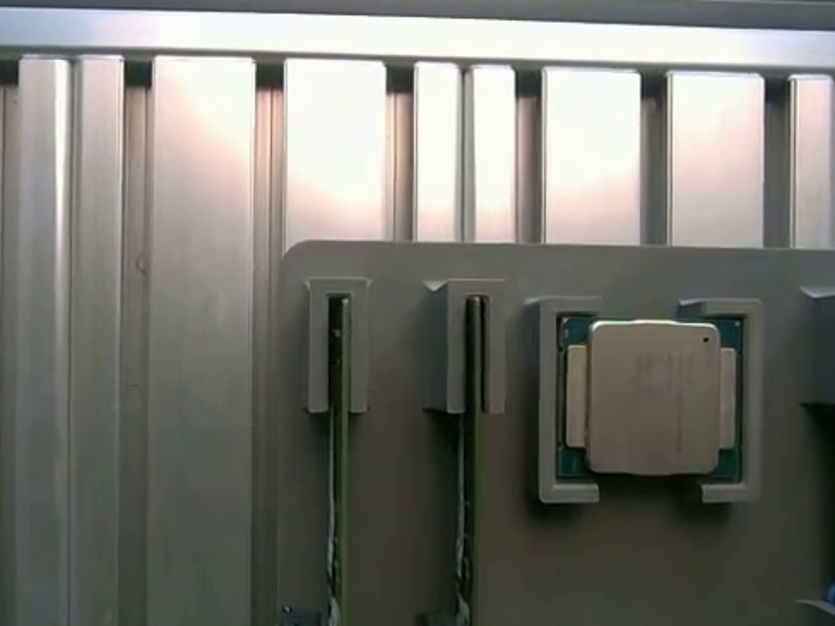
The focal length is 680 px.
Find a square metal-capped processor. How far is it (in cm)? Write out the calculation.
Position in the image: (654, 372)
Endpoints: (653, 320), (653, 474)
Apparent size = 474 - 320 = 154 px
Actual size ≈ 4.3 cm
Distance from the camera = focal length × actual size / apparent size = 680 × 4.3 / 154 = 19.0 cm
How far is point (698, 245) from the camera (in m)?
0.209
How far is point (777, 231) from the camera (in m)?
0.213
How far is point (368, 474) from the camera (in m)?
0.198
